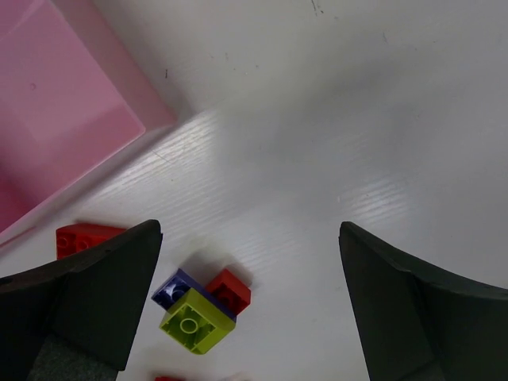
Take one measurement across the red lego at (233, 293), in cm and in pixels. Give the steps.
Physical span ~ 3.5 cm
Edges: (215, 277), (246, 305)
Span in pixels = sqrt((246 - 215)**2 + (305 - 277)**2) = 42 px
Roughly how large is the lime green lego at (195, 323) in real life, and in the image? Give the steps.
Physical span ~ 4.4 cm
Edges: (173, 305), (218, 342)
Span in pixels = sqrt((218 - 173)**2 + (342 - 305)**2) = 58 px
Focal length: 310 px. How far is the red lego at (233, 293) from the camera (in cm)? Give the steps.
Depth = focal length * physical span / span in pixels = 310 * 3.5 / 42 = 25.8 cm
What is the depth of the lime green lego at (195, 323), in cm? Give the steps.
Depth = focal length * physical span / span in pixels = 310 * 4.4 / 58 = 23.5 cm
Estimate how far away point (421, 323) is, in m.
0.073
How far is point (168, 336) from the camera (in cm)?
28.9
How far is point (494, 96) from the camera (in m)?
0.232
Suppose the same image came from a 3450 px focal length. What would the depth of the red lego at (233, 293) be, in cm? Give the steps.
Depth = focal length * physical span / span in pixels = 3450 * 3.5 / 42 = 287.5 cm
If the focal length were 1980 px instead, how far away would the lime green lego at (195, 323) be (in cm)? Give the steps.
Depth = focal length * physical span / span in pixels = 1980 * 4.4 / 58 = 150.2 cm
